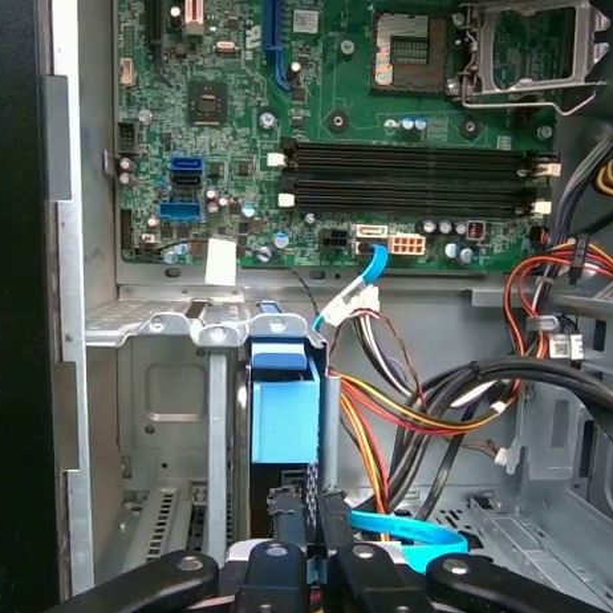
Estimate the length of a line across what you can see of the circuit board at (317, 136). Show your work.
Actual span ≈ 24.3 cm
Opposite edges: (120, 136), (551, 136)
Apparent span = 551 - 120 = 431 px
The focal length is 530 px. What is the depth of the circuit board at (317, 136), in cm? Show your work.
Depth = focal length × actual span / apparent span = 530 × 24.3 / 431 = 29.9 cm
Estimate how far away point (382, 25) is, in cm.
28.6
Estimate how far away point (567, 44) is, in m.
0.280
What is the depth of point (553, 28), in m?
0.289
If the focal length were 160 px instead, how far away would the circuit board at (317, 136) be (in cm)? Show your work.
Depth = focal length × actual span / apparent span = 160 × 24.3 / 431 = 9.0 cm
